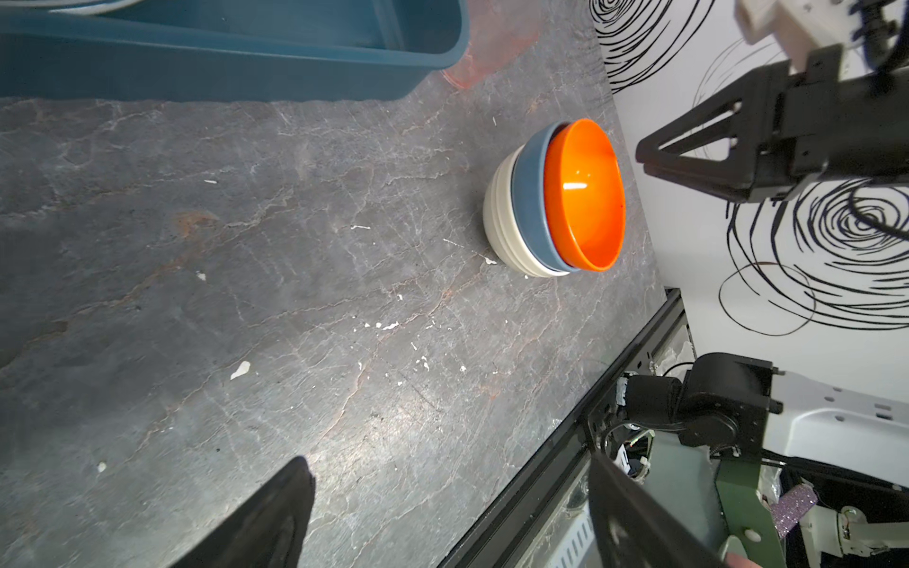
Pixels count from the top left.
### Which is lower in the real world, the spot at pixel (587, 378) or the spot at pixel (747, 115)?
spot at pixel (587, 378)

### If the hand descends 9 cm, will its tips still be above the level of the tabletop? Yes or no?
yes

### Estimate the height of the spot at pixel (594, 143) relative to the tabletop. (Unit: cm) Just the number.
10.0

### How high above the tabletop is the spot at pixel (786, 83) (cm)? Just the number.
21.1

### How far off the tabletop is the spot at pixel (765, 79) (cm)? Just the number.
20.3

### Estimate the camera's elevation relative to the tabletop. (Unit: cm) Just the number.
22.5

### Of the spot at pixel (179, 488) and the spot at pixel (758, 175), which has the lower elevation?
spot at pixel (179, 488)

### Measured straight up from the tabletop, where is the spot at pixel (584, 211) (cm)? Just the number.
7.5

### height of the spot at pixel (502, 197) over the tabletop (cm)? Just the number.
5.5

